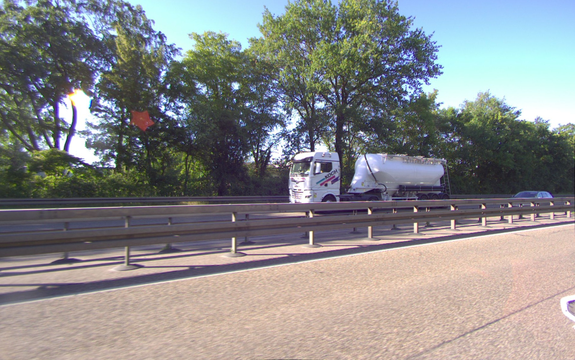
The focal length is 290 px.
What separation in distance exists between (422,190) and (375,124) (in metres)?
7.36

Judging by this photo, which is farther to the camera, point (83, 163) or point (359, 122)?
point (359, 122)

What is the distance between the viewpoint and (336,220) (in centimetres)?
734

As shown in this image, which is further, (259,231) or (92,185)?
(92,185)

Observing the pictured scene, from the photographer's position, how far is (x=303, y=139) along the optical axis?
27.9m

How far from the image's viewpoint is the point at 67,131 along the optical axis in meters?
27.6

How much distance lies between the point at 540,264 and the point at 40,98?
3019 cm

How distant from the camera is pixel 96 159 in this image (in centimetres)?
2176

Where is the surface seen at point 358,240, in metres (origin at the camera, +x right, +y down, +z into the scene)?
(1.79, 1.45, 7.62)

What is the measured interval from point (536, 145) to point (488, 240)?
4745 centimetres

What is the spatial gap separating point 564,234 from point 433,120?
104ft

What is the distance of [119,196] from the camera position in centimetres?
1706

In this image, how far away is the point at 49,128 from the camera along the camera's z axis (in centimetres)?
2367

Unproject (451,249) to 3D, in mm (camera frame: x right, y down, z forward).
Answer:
(3647, 1450, 6638)

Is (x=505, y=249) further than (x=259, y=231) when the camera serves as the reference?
Yes

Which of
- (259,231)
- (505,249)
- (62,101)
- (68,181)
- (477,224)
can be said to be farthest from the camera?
(62,101)

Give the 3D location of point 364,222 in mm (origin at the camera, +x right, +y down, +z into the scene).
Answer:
(1973, 1011, 7763)

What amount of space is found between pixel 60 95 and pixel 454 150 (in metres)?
40.8

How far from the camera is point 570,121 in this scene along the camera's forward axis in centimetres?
6921

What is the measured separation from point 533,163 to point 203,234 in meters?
58.2

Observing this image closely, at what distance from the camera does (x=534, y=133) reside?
4948cm

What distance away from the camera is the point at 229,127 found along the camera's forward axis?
22638 millimetres

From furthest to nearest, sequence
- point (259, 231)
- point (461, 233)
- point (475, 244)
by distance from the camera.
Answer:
point (461, 233), point (475, 244), point (259, 231)
